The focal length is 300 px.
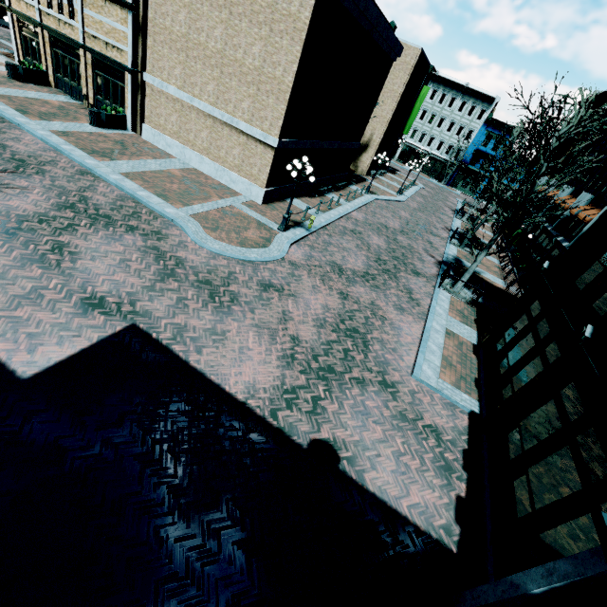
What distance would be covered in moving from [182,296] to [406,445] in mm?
7879

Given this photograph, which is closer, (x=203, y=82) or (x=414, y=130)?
(x=203, y=82)

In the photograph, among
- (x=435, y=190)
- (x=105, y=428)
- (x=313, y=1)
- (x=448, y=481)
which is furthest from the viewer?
(x=435, y=190)

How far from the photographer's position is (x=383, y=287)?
14.9 metres

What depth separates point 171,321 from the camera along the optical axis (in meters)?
8.70

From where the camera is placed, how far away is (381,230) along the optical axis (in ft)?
71.0

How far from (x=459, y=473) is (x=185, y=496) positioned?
6832mm

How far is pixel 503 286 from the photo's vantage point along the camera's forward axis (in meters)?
20.9

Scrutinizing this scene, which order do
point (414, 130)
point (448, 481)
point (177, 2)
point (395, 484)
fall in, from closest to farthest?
point (395, 484) → point (448, 481) → point (177, 2) → point (414, 130)

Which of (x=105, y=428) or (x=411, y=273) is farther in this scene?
(x=411, y=273)

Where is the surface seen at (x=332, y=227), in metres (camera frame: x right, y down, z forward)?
(1.80, -4.75, 18.89)

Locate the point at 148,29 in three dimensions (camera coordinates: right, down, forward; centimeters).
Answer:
(-826, -1458, 1617)

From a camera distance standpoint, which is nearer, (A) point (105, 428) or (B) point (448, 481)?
(A) point (105, 428)

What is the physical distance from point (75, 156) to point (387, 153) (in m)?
34.4

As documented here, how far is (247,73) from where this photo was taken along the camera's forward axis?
14844 millimetres

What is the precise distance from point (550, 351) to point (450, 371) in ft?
10.4

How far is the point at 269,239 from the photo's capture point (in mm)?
14555

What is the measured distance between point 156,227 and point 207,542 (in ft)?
35.7

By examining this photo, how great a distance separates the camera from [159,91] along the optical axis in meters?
17.4

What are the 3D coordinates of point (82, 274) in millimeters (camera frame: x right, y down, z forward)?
(-6499, -849, 8906)

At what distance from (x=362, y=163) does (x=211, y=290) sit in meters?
29.9

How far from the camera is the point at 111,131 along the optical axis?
18234mm

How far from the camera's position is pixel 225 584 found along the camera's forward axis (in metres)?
4.88
